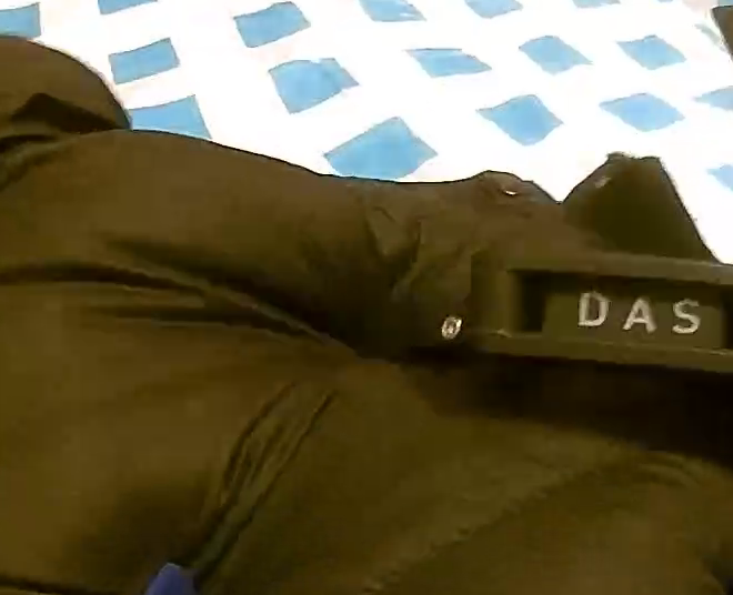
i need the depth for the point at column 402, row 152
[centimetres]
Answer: 42.1
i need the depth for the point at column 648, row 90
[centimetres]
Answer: 52.1
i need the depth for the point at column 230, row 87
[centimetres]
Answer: 50.4
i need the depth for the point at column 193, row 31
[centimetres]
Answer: 56.1
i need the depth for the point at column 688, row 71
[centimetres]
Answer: 56.6
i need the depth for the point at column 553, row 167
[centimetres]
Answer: 40.6
